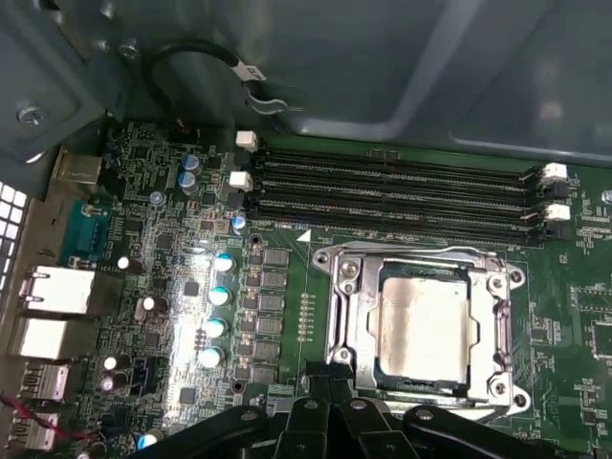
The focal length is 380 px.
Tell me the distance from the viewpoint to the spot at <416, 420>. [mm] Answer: 106 mm
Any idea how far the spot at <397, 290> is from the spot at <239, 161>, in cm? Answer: 9.3 cm
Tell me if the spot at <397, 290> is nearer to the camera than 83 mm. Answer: no
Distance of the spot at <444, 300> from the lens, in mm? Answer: 172 mm
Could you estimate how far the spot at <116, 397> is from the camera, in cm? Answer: 16.4 cm
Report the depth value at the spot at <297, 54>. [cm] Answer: 14.7 cm
